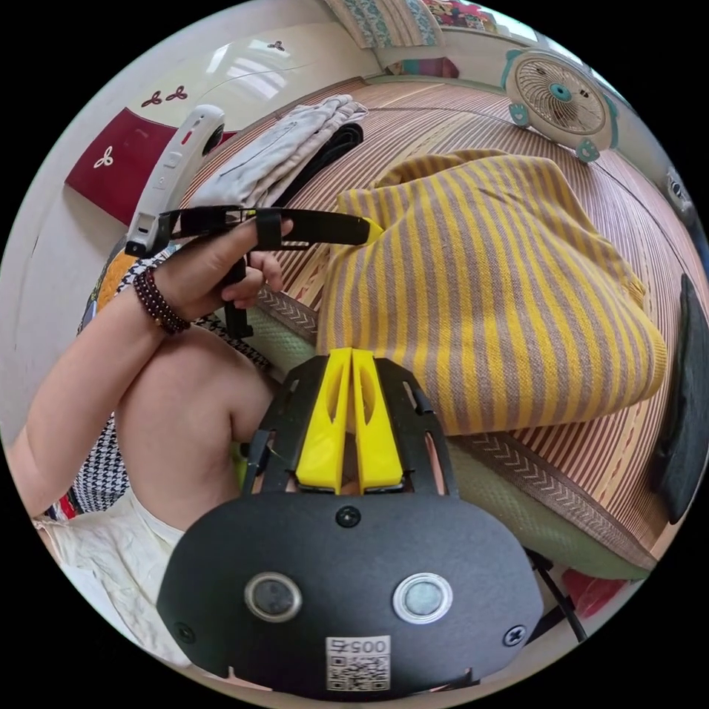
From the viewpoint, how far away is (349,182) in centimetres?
33.6

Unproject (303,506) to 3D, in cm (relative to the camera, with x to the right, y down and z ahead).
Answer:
(-1.4, 4.2, 4.8)

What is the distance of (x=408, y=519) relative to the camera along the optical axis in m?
0.04

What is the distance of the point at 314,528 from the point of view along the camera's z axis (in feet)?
0.14

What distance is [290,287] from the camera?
0.31 meters

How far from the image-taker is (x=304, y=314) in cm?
28.4

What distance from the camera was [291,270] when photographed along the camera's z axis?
31.3cm

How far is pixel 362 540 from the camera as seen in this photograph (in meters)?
0.04

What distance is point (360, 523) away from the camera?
4.4 centimetres

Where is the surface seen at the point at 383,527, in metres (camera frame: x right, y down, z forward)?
(0.008, 0.045, 0.043)

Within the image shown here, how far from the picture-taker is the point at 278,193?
1.122 ft
